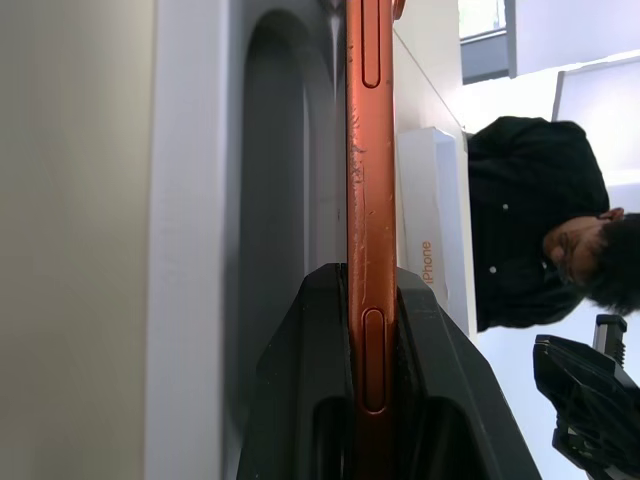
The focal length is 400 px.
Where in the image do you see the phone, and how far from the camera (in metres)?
(370,180), 0.071 metres

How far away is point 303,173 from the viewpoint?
124 mm

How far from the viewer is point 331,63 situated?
0.388 feet

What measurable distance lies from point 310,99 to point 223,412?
92 mm

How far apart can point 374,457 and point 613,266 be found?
1.001 meters

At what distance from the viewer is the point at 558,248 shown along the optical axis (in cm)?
93.4

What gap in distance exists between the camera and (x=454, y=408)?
5.6 cm

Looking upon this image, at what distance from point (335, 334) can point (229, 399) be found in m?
0.025

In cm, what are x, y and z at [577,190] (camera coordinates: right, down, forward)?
(62.6, -12.4, 94.7)

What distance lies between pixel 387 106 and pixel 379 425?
0.187 feet

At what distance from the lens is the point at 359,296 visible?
67mm

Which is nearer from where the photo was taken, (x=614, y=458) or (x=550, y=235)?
(x=614, y=458)

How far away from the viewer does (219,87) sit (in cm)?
7.2

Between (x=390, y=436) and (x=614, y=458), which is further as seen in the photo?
(x=614, y=458)

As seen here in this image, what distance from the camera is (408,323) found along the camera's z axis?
2.62 inches

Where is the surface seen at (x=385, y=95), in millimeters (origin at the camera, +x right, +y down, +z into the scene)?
(12, -27, 73)

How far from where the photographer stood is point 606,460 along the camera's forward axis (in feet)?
0.562

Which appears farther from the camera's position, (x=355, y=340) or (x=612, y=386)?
(x=612, y=386)
